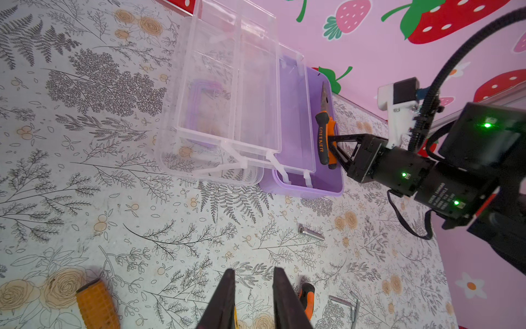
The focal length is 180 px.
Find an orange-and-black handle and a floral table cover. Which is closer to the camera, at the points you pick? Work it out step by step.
Orange-and-black handle: at (326, 121), depth ≈ 33.5 cm
Floral table cover: at (97, 216), depth ≈ 23.9 cm
Compare the depths: 23.9 < 33.5
Closer: floral table cover
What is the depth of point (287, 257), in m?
0.34
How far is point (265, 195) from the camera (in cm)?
35.3
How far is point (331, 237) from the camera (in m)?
0.40
